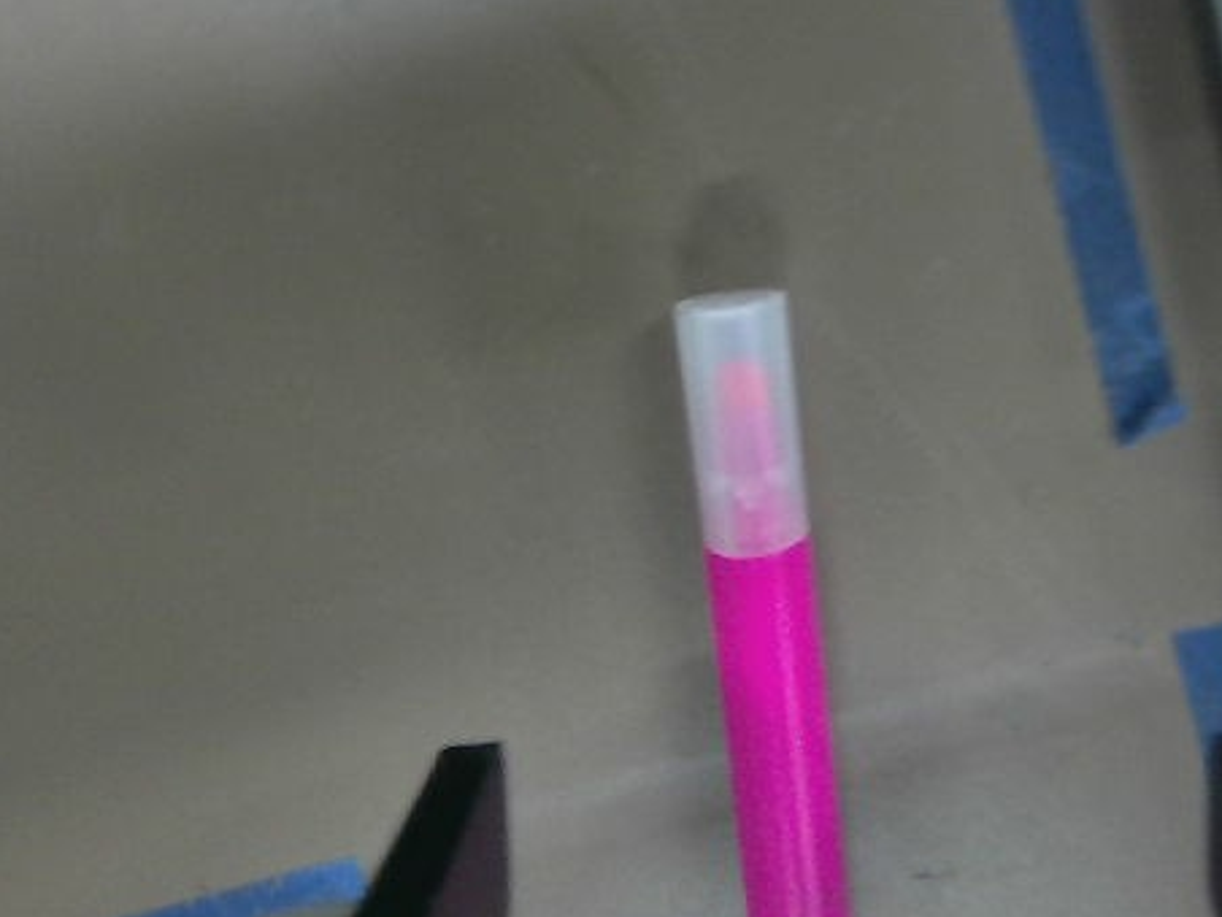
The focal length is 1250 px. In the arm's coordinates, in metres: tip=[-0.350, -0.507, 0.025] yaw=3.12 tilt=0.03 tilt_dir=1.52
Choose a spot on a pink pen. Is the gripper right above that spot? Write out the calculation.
Pink pen: pixel (774, 696)
Spot straight below the gripper: (837, 679)
Offset right in the picture: about -0.009 m
Offset up in the picture: about 0.002 m
Picture right, in the arm's axes = (cos(yaw), sin(yaw)) = (cos(3.12), sin(3.12)) = (-1.000, 0.022)
Picture up, in the arm's axes = (-sin(yaw), cos(yaw)) = (-0.022, -1.000)
Move = offset right * picture right + offset up * picture up = -0.009 * (-1.000, 0.022) + 0.002 * (-0.022, -1.000) = (0.009, -0.002) m
New position = tip + move = (-0.350, -0.507) + (0.009, -0.002) = (-0.341, -0.509) m
Length of the move = sqrt(0.009^2 + (-0.002)^2) = 0.009 m
Lined up (within 0.02 m)? 0.009 < 0.02, so yes
